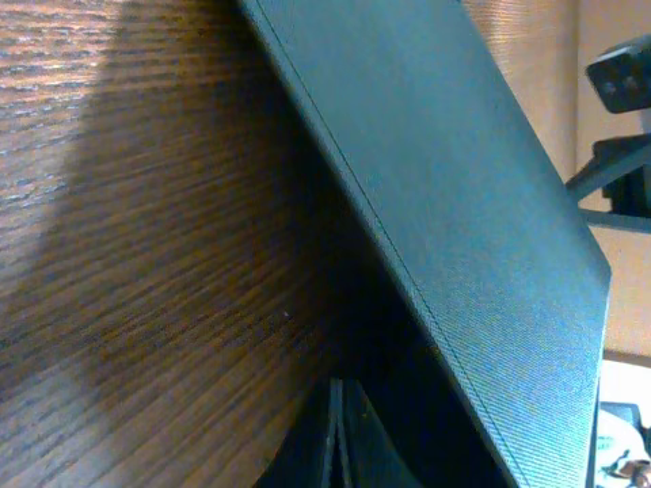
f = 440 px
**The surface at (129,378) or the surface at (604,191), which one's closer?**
the surface at (129,378)

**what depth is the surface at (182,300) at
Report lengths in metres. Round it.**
0.11 meters

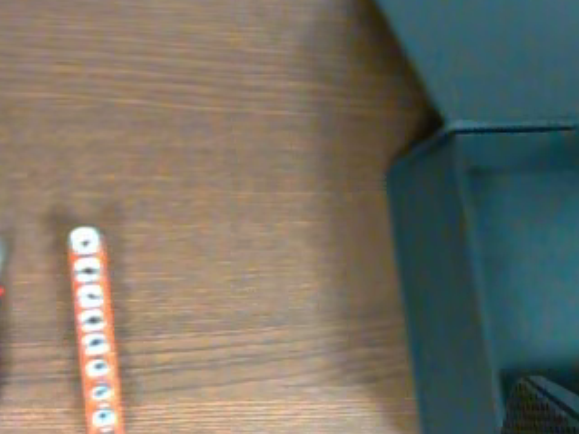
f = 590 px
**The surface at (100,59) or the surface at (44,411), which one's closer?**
the surface at (44,411)

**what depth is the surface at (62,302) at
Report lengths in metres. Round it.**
0.33 meters

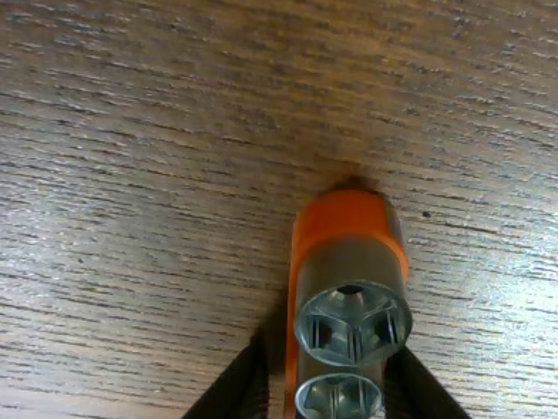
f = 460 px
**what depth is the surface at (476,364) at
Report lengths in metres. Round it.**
0.09 meters

